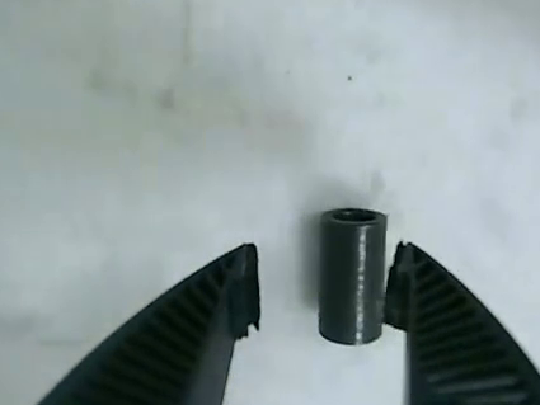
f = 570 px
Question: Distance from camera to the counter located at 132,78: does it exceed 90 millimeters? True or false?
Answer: True.

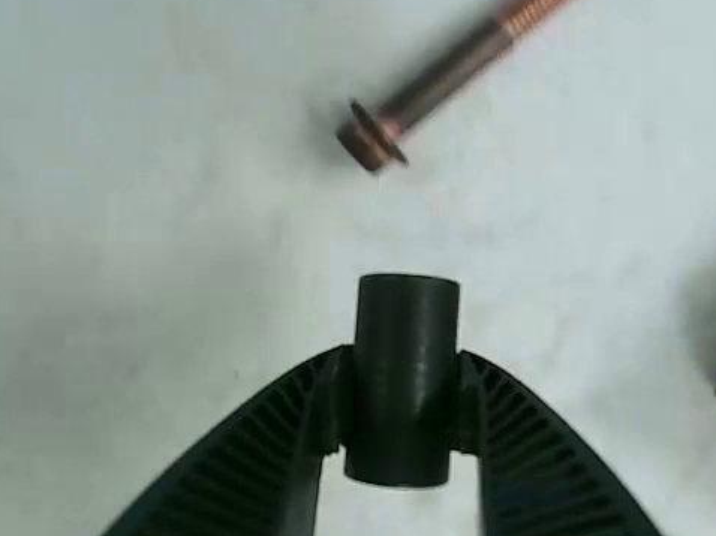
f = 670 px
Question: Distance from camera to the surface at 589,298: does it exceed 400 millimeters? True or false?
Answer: False.

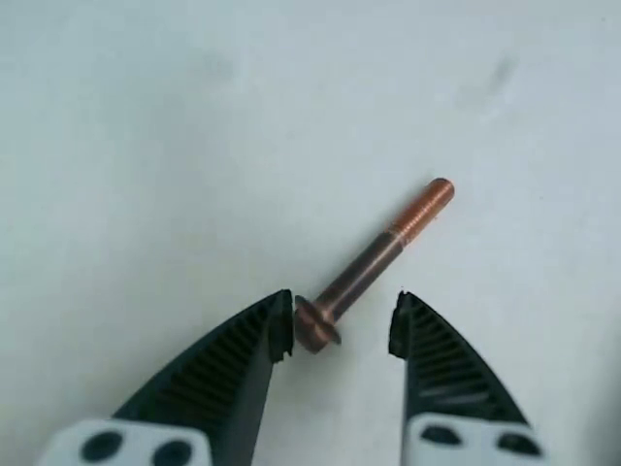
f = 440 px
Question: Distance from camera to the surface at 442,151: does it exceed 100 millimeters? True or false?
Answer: True.

